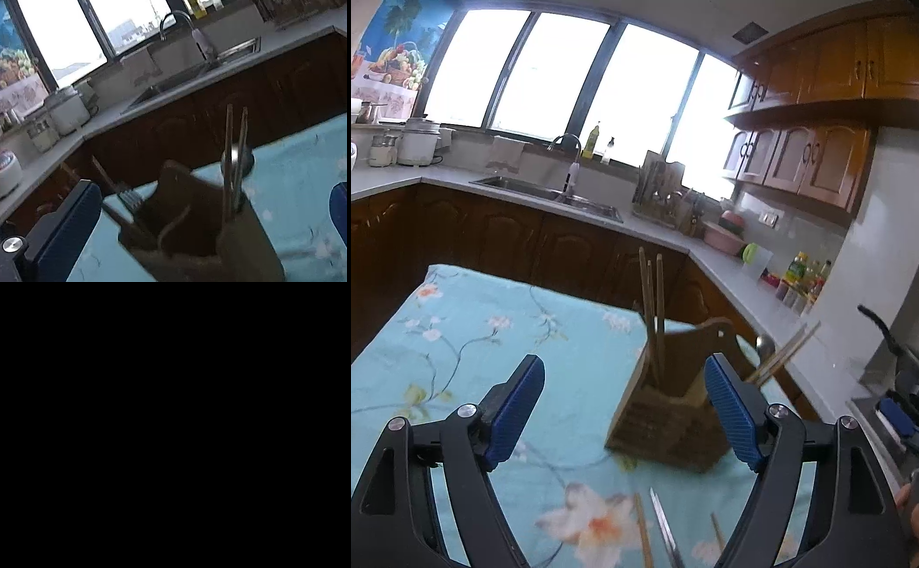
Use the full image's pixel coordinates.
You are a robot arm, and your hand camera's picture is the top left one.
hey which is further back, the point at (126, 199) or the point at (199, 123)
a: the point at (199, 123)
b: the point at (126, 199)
a
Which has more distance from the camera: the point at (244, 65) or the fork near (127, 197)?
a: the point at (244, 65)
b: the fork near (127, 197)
a
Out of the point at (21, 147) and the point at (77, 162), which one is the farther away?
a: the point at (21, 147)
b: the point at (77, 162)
a
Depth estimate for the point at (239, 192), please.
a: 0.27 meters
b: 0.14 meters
a
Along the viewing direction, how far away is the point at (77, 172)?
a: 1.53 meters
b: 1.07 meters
a
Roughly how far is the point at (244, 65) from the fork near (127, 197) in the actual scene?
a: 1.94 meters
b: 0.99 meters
b
